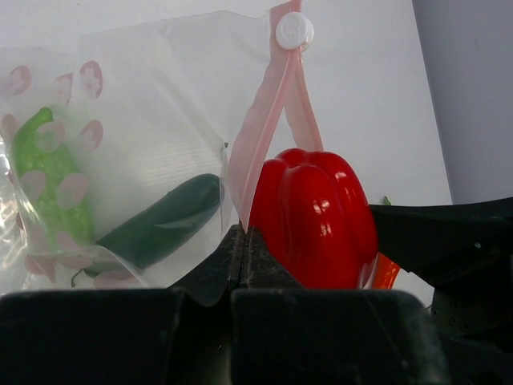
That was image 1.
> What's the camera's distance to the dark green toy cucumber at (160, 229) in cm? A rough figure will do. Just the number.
33
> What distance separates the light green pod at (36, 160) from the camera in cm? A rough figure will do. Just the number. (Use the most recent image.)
28
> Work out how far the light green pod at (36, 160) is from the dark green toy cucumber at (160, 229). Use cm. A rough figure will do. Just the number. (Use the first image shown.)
13
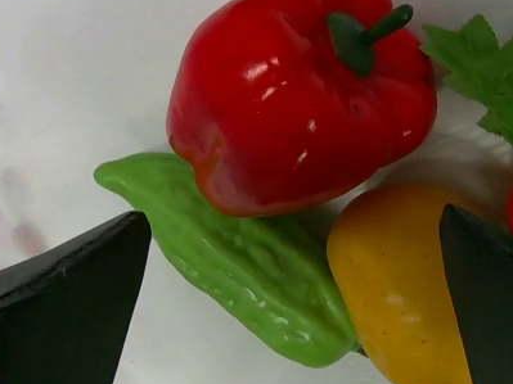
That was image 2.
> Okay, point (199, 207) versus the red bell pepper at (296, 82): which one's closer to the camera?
red bell pepper at (296, 82)
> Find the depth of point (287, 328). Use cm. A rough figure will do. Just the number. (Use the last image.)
20
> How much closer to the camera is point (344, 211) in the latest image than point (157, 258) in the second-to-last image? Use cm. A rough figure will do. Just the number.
15
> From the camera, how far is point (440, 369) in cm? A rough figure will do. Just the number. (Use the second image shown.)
17
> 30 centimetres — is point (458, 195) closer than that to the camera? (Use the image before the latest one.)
No
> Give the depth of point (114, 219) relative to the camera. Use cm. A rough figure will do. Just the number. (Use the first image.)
32
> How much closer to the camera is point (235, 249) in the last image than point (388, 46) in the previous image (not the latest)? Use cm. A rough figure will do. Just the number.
35
